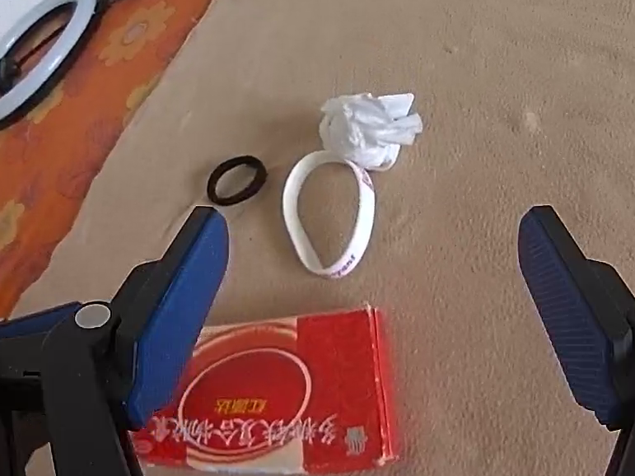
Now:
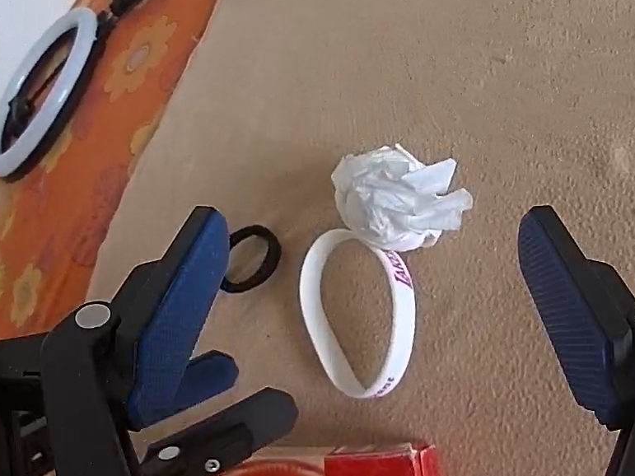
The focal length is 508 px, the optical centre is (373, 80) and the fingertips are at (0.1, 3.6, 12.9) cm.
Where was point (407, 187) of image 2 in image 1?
[380, 108]
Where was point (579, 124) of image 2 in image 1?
[502, 95]
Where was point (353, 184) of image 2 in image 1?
[341, 105]
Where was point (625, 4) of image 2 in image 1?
[546, 19]
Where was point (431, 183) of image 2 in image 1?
[397, 107]
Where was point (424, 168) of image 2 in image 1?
[392, 96]
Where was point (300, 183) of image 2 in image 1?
[286, 127]
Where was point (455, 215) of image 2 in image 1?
[410, 132]
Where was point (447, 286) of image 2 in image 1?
[398, 198]
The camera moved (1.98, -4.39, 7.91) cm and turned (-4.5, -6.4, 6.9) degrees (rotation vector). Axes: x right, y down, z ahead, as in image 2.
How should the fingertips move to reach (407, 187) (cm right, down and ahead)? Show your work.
Match in image 1: (380, 108)
Lens distortion: small
Corrected for the turn = (380, 108) rotated by (4.5, 6.4, -6.9) degrees = (438, 64)
Shift in y = 64 - 187 = -123 px
Pixels from centre = 64 - 80 = -16 px
Depth = (focal length × move down - pixels from centre × move ahead) / shift = (508 × (-4.39) - (-16) × 7.91) / (-123) = (-2230.12 - (-126.56)) / (-123) = -2103.56 / (-123) = 17.1 cm
Right of the camera = (x - centre x) × depth / focal length = (407 - 373) × 17.1 / 508 = 1.1 cm
Down from the camera = (y - centre y) × depth / focal length = (187 - 80) × 17.1 / 508 = 3.6 cm
From the fingertips = (right, down, depth) - fingertips = (1.1, 3.6, 17.1) - (0.1, 3.6, 12.9) = (1.0, 0.0, 4.2) cm
Between the fingers? no
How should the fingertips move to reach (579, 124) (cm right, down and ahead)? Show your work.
Match in image 1: (502, 95)
Lens distortion: noticeable, but triangulation still works here
Corrected for the turn = (502, 95) rotated by (4.5, 6.4, -6.9) degrees = (563, 35)
Shift in y = 35 - 124 = -89 px
Pixels from centre = 35 - 80 = -45 px
Depth = (focal length × move down - pixels from centre × move ahead) / shift = (508 × (-4.39) - (-45) × 7.91) / (-89) = (-2230.12 - (-355.95)) / (-89) = -1874.17 / (-89) = 21.1 cm
Right of the camera ≈ 9.0 cm
Down from the camera ≈ 2.0 cm
From the fingertips = (right, down, depth) - fingertips = (9.0, 2.0, 21.1) - (0.1, 3.6, 12.9) = (8.9, -1.6, 8.2) cm
Between the fingers? no
